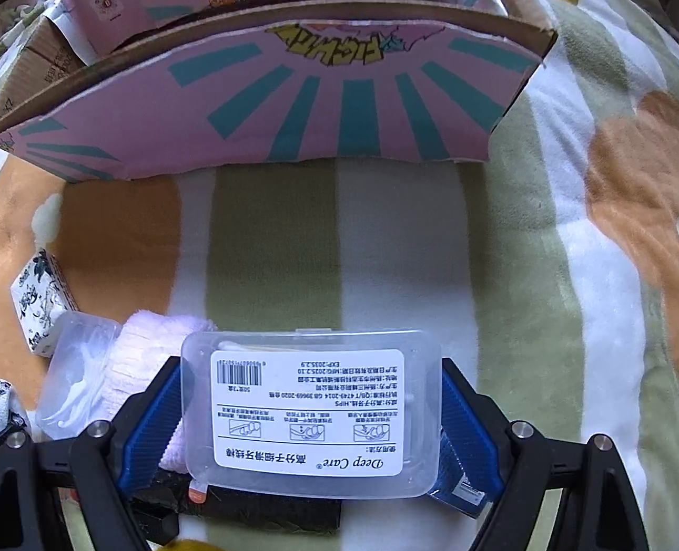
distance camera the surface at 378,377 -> 92 millimeters
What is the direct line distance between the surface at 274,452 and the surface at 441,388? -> 55 millimeters
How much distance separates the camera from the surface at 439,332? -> 161 millimeters
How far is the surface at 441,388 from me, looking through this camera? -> 94 millimeters
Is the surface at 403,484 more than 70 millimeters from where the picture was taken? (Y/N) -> Y
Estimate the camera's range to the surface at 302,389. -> 92 millimeters
